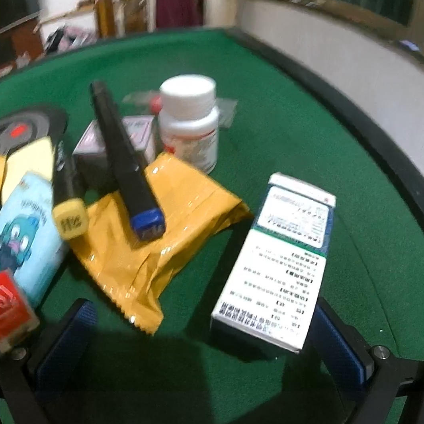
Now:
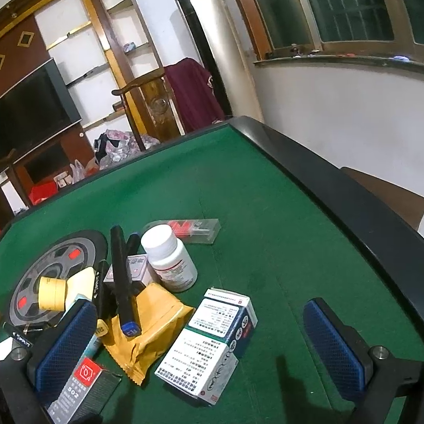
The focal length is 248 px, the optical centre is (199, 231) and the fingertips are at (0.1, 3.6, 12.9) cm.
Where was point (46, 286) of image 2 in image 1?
out of view
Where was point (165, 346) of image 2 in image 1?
[187, 261]
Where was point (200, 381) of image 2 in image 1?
[303, 323]
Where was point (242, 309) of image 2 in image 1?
[331, 211]
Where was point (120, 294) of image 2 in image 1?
[121, 162]
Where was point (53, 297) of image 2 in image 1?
out of view
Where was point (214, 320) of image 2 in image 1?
[298, 221]
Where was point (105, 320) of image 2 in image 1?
[82, 205]
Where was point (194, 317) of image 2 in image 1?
[264, 212]
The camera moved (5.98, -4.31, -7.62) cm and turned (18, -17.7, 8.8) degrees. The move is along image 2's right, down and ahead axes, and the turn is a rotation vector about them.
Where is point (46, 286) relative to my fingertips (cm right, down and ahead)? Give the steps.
In image 1: out of view, so can't triangulate
Depth by eye: about 23.3 cm
Right of the camera: about -17.0 cm
Down from the camera: about 6.1 cm
Offset = (right, down, depth) - fingertips = (-17.0, 6.1, 23.3) - (0.1, 3.6, 12.9) = (-17.1, 2.5, 10.4) cm
Between the fingers? no
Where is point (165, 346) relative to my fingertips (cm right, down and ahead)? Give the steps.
In image 1: (187, 261)
Lens distortion: large, but it mostly cancels out here
Without the rotation = (187, 261) rotated by (-18, 17.7, -8.8) degrees = (280, 345)
Shift in x = 280 - 165 = 115 px
Pixels from centre = 280 - 199 = 81 px
Depth = (focal length * move right - pixels from centre * move ahead) / shift = (248 * 5.98 - 81 * (-7.62)) / 115 = (1483.04 - (-617.22)) / 115 = 2100.26 / 115 = 18.3 cm
Right of the camera: about -2.7 cm
Down from the camera: about 9.2 cm
Offset = (right, down, depth) - fingertips = (-2.7, 9.2, 18.3) - (0.1, 3.6, 12.9) = (-2.8, 5.6, 5.4) cm
Between the fingers? no
